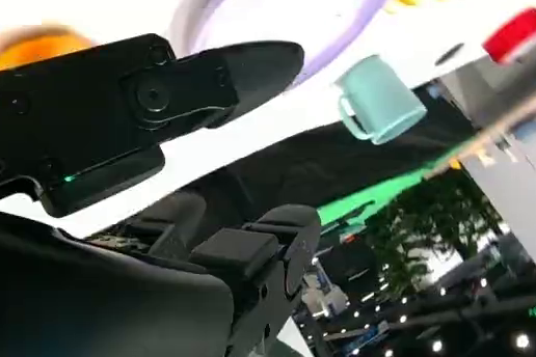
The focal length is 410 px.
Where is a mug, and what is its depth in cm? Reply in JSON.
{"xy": [384, 107], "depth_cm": 50.9}
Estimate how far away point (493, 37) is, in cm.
70.9
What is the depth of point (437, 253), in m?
4.119
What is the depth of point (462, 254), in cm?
422.1
